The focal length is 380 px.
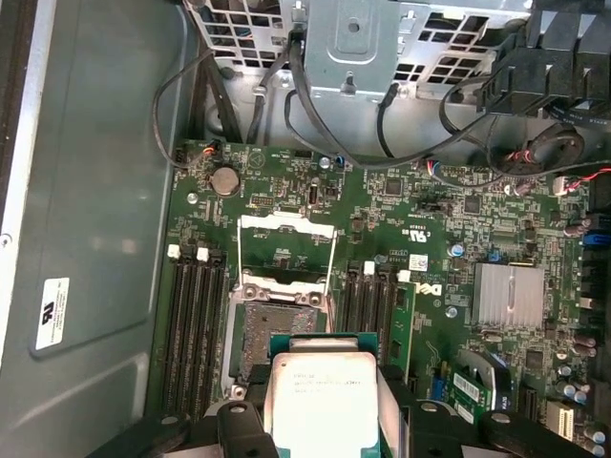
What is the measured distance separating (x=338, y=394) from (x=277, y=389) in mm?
25

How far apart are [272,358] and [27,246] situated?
0.11 metres

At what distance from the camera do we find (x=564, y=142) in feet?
0.90

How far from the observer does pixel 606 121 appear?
0.19m

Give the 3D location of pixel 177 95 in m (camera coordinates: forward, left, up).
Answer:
(0.276, 0.092, 0.101)

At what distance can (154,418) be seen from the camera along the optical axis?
0.10m

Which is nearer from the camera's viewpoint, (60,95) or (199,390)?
(60,95)

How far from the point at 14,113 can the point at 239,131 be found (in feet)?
0.58

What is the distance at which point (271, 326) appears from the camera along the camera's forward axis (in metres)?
0.27

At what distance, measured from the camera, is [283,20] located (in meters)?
0.23

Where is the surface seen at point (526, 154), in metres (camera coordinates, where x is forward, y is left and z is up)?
(0.269, -0.160, 0.057)

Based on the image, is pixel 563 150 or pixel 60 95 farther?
pixel 563 150

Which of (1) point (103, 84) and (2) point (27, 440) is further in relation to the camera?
(1) point (103, 84)

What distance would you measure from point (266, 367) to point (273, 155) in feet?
0.56

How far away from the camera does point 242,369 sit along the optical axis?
10.51 inches

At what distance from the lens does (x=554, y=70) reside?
0.20m

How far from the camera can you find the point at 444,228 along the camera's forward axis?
27.4cm

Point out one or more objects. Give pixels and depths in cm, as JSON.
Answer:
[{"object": "motherboard", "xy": [430, 258], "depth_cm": 27.3}, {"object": "cpu cover", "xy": [286, 222], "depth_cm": 27.3}]
